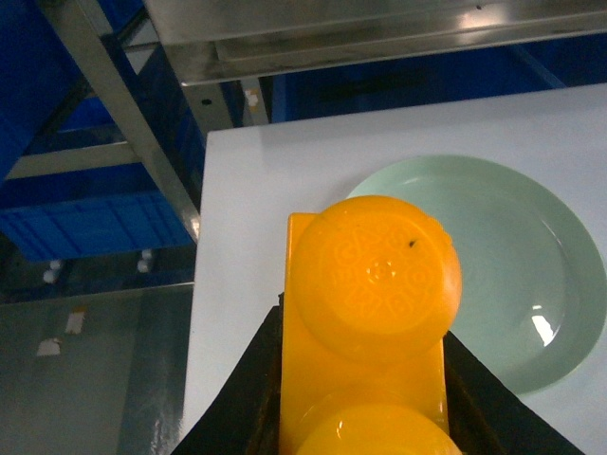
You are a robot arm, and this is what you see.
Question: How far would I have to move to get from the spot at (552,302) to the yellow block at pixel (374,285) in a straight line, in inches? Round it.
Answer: Approx. 10 in

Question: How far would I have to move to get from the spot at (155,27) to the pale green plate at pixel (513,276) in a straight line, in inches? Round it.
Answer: Approx. 12 in

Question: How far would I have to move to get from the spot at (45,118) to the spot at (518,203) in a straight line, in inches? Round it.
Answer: Approx. 24 in

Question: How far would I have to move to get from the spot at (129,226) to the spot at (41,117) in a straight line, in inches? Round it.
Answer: Approx. 14 in

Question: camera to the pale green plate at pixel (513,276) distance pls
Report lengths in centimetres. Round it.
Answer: Approx. 27 cm

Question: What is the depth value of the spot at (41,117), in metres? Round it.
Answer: Approx. 0.54 m

